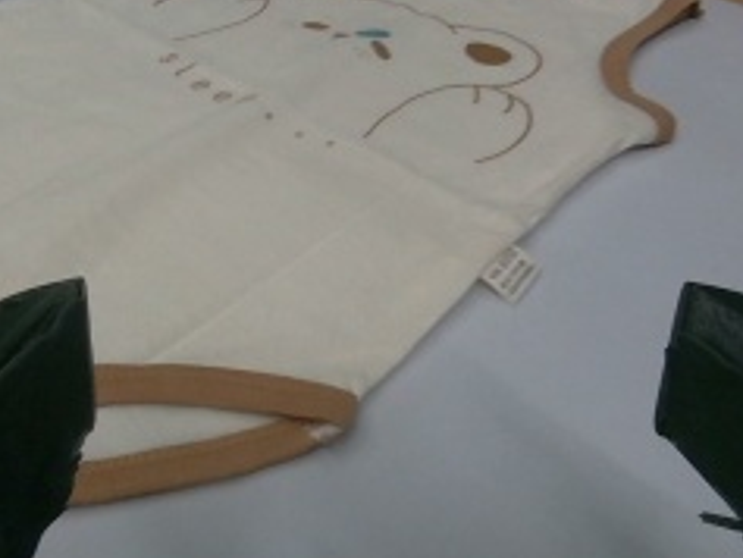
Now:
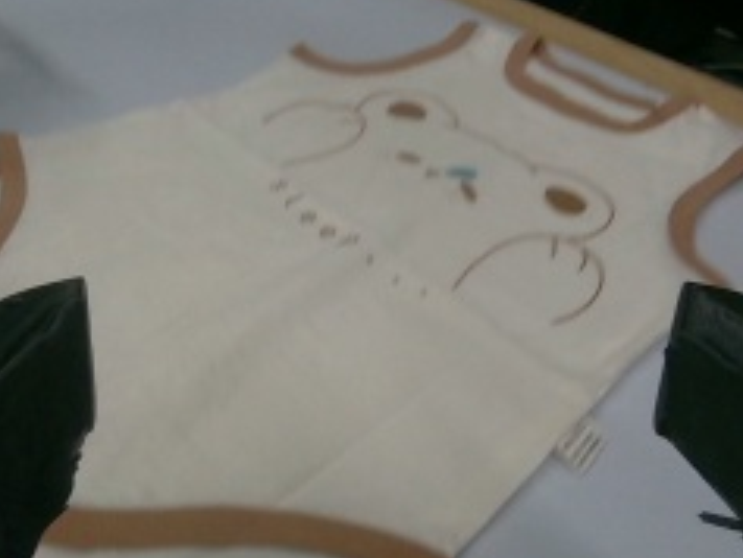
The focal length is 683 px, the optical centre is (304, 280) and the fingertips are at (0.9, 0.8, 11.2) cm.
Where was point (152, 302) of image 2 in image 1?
[12, 173]
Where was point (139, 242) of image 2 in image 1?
[2, 118]
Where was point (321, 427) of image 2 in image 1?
[207, 279]
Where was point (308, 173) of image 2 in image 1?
[203, 46]
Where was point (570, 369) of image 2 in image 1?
[496, 202]
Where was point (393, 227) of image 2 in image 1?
[297, 87]
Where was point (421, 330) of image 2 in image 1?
[327, 177]
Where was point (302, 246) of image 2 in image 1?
[193, 110]
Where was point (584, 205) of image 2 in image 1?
[509, 56]
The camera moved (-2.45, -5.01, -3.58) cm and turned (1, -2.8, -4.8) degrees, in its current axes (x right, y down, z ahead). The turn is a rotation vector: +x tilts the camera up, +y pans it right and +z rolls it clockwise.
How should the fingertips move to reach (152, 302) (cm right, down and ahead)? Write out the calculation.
Same point in image 1: (12, 173)
Lens distortion: small
Without the rotation = (12, 173) rotated by (-1, 2.8, 4.8) degrees = (61, 165)
Parallax in y = 165 - 302 = -137 px
Pixels from centre = 165 - 280 = -115 px
Depth = (focal length * move down - pixels from centre * move ahead) / parallax = (683 * (-5.01) - (-115) * (-3.58)) / (-137) = (-3421.83 - 411.7) / (-137) = -3833.53 / (-137) = 28.0 cm
Right of the camera = (x - centre x) * depth / focal length = (152 - 304) * 28.0 / 683 = -6.2 cm
Down from the camera = (y - centre y) * depth / focal length = (302 - 280) * 28.0 / 683 = 0.9 cm
Offset = (right, down, depth) - fingertips = (-6.2, 0.9, 28.0) - (0.9, 0.8, 11.2) = (-7.1, 0.1, 16.8) cm
Between the fingers? no
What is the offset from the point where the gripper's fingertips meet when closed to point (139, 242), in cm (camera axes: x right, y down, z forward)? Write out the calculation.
Same point in image 1: (2, 118)
Lens distortion: small
Without the rotation = (2, 118) rotated by (-1, 2.8, 4.8) degrees = (56, 111)
Parallax in y = 111 - 242 = -131 px
Pixels from centre = 111 - 280 = -169 px
Depth = (focal length * move down - pixels from centre * move ahead) / parallax = (683 * (-5.01) - (-169) * (-3.58)) / (-131) = (-3421.83 - 605.02) / (-131) = -4026.85 / (-131) = 30.7 cm
Right of the camera = (x - centre x) * depth / focal length = (139 - 304) * 30.7 / 683 = -7.4 cm
Down from the camera = (y - centre y) * depth / focal length = (242 - 280) * 30.7 / 683 = -1.7 cm
Offset = (right, down, depth) - fingertips = (-7.4, -1.7, 30.7) - (0.9, 0.8, 11.2) = (-8.3, -2.5, 19.5) cm
Between the fingers? no
